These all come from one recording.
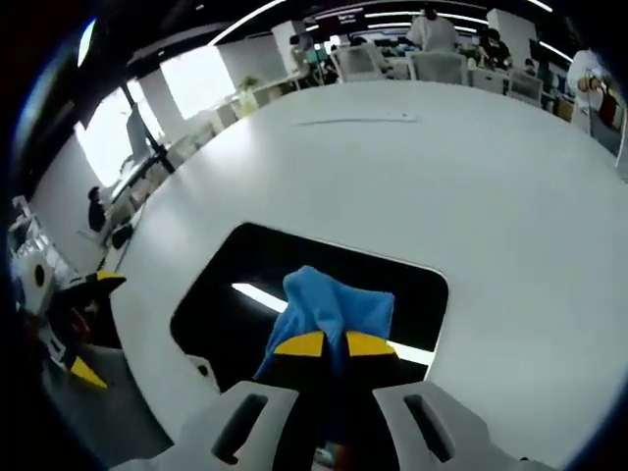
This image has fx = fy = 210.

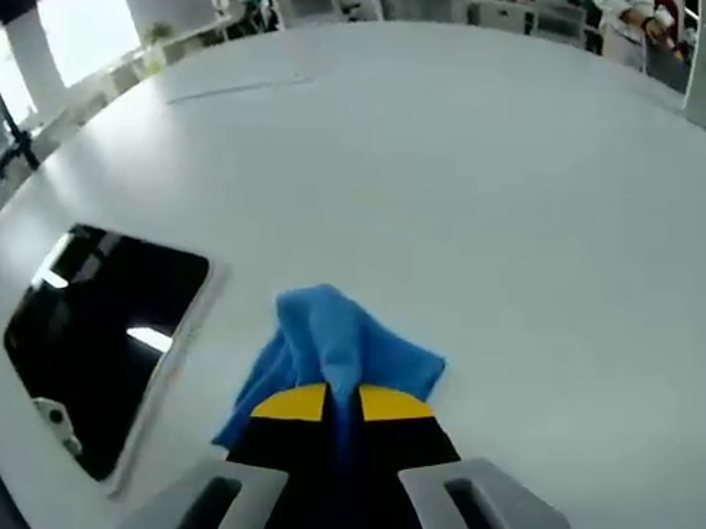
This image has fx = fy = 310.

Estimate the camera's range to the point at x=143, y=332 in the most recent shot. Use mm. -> I'd estimate 145 mm.
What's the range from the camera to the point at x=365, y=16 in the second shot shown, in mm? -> That's 1698 mm.
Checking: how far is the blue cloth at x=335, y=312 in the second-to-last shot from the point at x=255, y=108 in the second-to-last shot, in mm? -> I get 3953 mm.
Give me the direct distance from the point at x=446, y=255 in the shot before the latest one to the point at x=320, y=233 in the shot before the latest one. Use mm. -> My estimate is 118 mm.
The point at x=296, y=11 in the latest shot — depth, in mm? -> 1515 mm or so.
